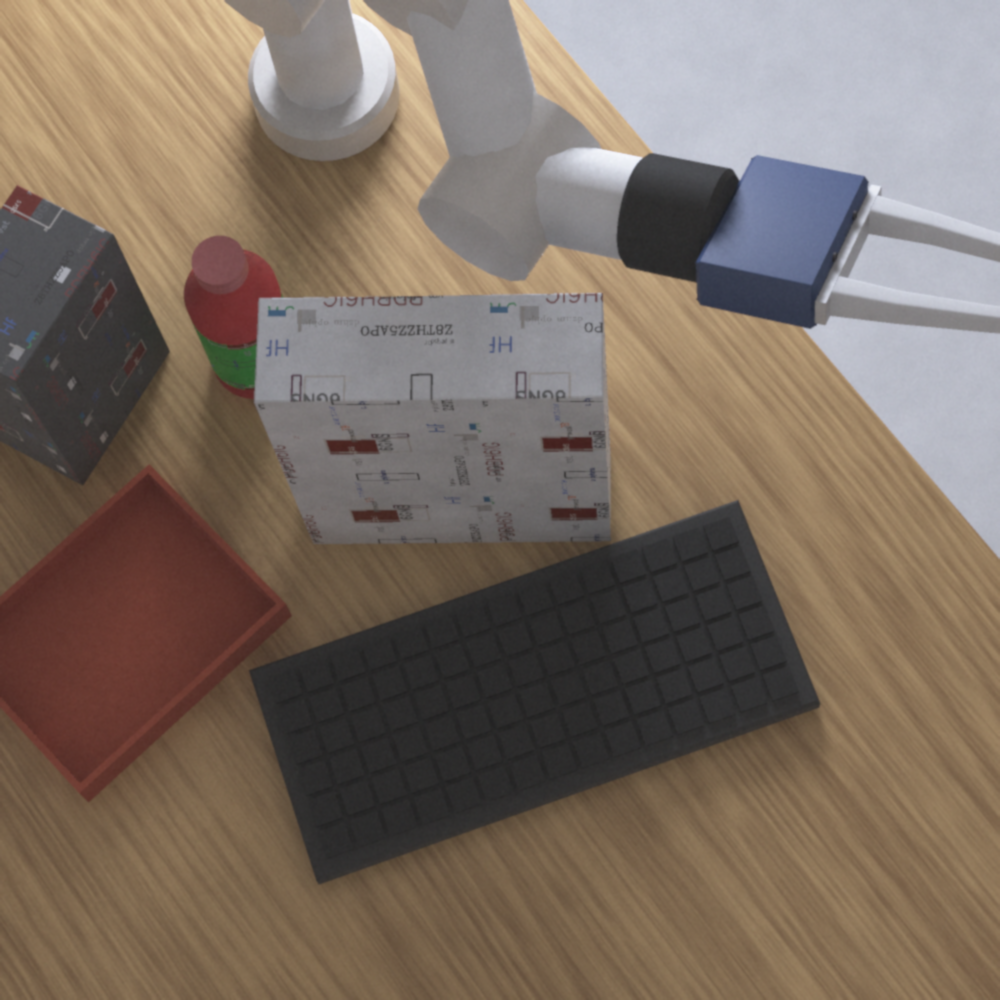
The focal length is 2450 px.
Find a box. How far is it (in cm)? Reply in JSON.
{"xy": [439, 416], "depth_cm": 125.0}
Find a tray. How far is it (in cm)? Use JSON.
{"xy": [126, 631], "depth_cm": 143.6}
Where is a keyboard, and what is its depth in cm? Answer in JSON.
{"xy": [531, 691], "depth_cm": 139.5}
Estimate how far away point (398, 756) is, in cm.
139.1
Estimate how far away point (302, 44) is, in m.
1.431
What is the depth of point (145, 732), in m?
1.393
